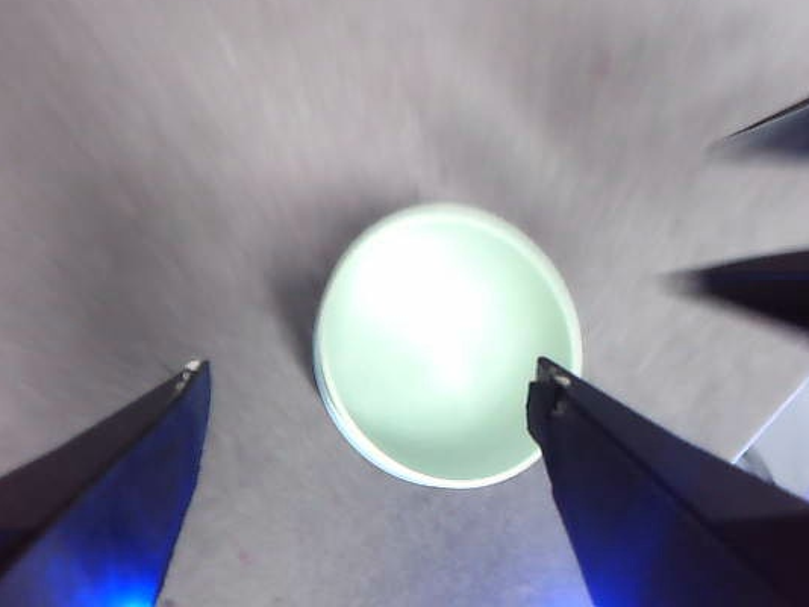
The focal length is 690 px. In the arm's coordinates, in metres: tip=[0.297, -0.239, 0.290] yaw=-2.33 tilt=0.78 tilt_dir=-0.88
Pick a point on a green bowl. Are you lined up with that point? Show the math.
Green bowl: pixel (443, 305)
Spot straight below the gripper: (316, 494)
Error right in the image ≈ 0.077 m
Error up in the image ≈ 0.113 m
Image right, in the arm's axes = (cos(yaw), sin(yaw)) = (cos(-2.33), sin(-2.33)) = (-0.688, -0.725)
Image up, in the arm's axes = (-sin(yaw), cos(yaw)) = (0.725, -0.688)
Move = error right · image right + error up · image up = 0.077 · (-0.688, -0.725) + 0.113 · (0.725, -0.688) = (0.029, -0.134) m
Goal = tip + move = (0.297, -0.239) + (0.029, -0.134) = (0.326, -0.373) m
Distance to move = √(0.029² + (-0.134)²) = 0.137 m
Lined up (within 0.02 m)? 0.137 ≥ 0.02, so no
